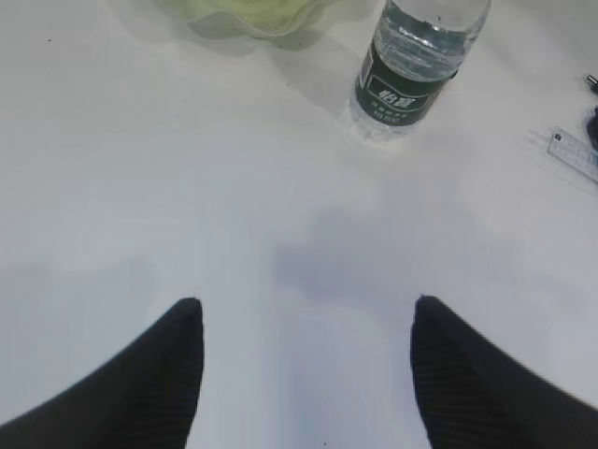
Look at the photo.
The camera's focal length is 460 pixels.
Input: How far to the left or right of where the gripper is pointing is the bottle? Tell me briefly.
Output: For the bottle: 6.8 cm to the right.
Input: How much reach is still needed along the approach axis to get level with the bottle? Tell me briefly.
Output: Roughly 18.2 cm ahead of the tips.
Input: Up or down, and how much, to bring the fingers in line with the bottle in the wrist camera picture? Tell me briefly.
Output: A correction of 6.9 cm up.
